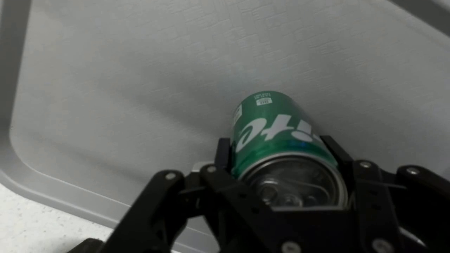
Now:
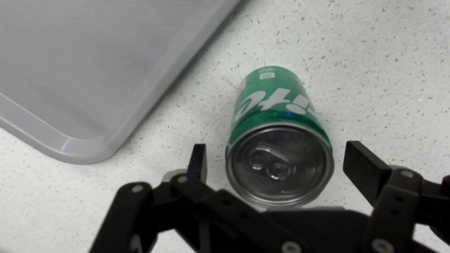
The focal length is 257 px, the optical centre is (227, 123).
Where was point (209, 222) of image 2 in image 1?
on the gripper
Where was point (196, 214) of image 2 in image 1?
on the gripper
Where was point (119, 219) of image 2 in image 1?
on the gripper
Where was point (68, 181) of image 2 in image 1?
out of view
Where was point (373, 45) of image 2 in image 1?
out of view
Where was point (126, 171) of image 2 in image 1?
out of view
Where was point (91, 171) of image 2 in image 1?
out of view
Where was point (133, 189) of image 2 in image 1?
on the gripper
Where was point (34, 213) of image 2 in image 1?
out of view
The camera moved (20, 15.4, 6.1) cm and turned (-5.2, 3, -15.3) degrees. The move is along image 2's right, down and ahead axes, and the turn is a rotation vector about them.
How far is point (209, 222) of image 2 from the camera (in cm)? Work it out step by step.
In image 1: it moves with the camera, so can't triangulate
Depth ≈ 9.1 cm
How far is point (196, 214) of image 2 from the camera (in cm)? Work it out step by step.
In image 1: it moves with the camera, so can't triangulate
Depth ≈ 9.8 cm
